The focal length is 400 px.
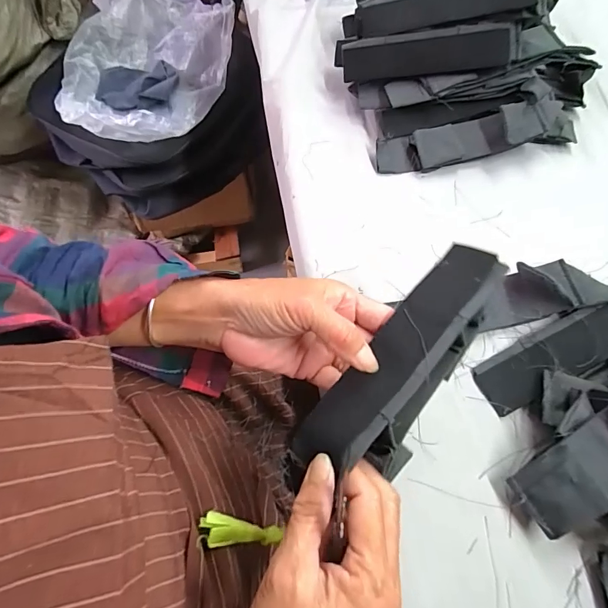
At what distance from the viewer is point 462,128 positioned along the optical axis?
17.47 inches

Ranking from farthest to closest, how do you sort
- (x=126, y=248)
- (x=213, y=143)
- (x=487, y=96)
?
1. (x=213, y=143)
2. (x=487, y=96)
3. (x=126, y=248)

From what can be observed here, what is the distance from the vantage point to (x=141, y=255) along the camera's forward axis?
31.3cm

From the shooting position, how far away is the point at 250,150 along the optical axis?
86.1 centimetres

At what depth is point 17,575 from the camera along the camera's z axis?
0.159 m

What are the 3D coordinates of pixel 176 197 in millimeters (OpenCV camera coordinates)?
(-282, -244, 873)

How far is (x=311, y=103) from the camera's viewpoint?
0.489 meters

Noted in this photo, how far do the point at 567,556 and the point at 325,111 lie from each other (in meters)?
0.494

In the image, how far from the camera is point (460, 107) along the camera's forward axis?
0.444 metres

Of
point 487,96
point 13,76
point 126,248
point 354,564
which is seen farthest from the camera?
point 13,76

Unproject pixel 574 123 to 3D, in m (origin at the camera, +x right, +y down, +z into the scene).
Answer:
(0.348, -0.234, 0.471)

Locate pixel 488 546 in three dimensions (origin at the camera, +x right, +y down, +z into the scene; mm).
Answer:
(138, 175, 318)

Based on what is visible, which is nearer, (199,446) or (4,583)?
(4,583)

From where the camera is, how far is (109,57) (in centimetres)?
85.3

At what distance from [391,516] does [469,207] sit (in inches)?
12.99

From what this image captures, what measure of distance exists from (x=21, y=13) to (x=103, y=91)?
272 millimetres

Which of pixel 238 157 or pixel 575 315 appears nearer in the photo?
pixel 575 315

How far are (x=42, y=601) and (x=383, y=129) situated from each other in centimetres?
47.3

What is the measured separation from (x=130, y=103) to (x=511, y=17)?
2.477 ft

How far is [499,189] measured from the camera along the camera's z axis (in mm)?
444

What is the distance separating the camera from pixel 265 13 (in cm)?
56.5

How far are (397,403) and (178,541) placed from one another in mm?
165

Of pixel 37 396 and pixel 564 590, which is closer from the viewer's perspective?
pixel 37 396
